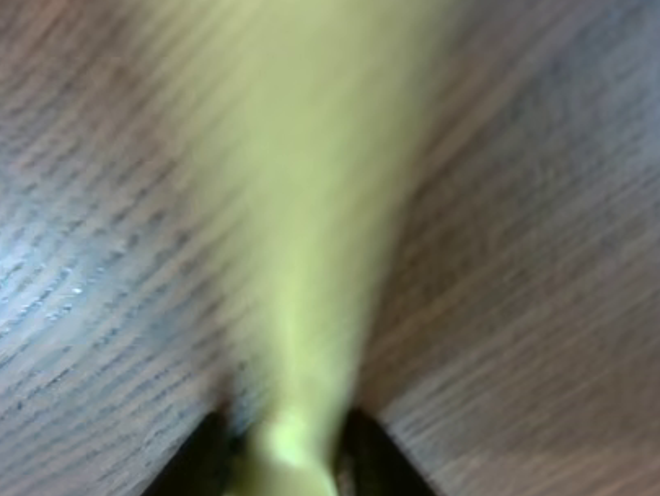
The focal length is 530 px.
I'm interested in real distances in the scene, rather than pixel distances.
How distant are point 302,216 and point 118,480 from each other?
0.066 metres

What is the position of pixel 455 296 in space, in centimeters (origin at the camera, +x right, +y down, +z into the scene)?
(2.0, 0.8, 8.8)

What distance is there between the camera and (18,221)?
0.079 m

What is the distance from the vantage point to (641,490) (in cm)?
10.7

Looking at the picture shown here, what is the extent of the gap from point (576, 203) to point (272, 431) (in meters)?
0.064

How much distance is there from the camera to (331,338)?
0.294 ft

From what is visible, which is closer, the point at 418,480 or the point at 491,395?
the point at 418,480

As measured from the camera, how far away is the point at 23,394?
0.300 feet

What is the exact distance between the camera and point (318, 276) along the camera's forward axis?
85mm

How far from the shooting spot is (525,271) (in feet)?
0.284

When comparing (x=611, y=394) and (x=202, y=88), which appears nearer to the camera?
(x=202, y=88)

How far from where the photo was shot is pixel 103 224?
0.080 metres

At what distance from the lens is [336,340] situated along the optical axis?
9.0 centimetres

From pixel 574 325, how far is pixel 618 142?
0.031 m

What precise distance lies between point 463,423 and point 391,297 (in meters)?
0.030

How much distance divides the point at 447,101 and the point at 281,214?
0.029m

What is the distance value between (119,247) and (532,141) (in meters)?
0.064

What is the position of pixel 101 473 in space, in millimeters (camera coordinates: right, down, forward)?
(-45, 44, 100)

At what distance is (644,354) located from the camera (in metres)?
0.094

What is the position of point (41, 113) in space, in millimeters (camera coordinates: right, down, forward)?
(-41, -19, 72)
